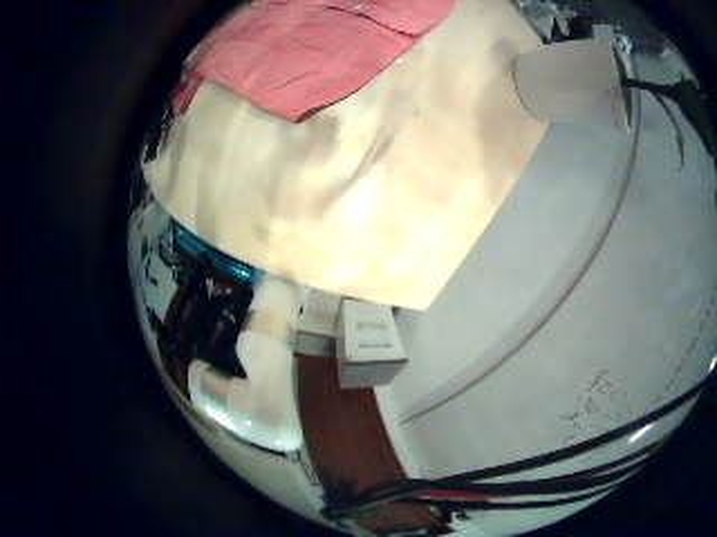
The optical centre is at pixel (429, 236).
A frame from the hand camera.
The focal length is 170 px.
From the camera, how far is pixel x=402, y=260? No need to be exact. Answer in a sentence.
Along the camera's viewing axis, pixel x=402, y=260 is 0.33 meters out.
Estimate the extra distance from the camera to pixel x=563, y=191 compared with pixel x=498, y=121. No need to be exact. Answer in a sentence.
Pixel x=563, y=191 is farther from the camera than pixel x=498, y=121 by 0.36 meters.
How far from the camera would you say pixel x=393, y=222 is? No need to be exact. Answer in a sentence.
As far as I can tell, pixel x=393, y=222 is 0.29 meters from the camera.
Estimate depth: pixel x=460, y=182. No need to be exact. Answer in a sentence.
The camera is separated from pixel x=460, y=182 by 0.30 meters.
depth from camera for pixel x=301, y=365
No need to be exact. Answer in a sentence.
The camera is separated from pixel x=301, y=365 by 0.93 meters.
what depth is pixel x=308, y=287 at
No need to be exact. Answer in a sentence.
As far as I can tell, pixel x=308, y=287 is 0.30 meters from the camera.
how far is pixel x=563, y=191 from pixel x=402, y=260 in real life
No need to be exact. Answer in a sentence.
The estimated distance from pixel x=563, y=191 to pixel x=402, y=260 is 0.78 meters.
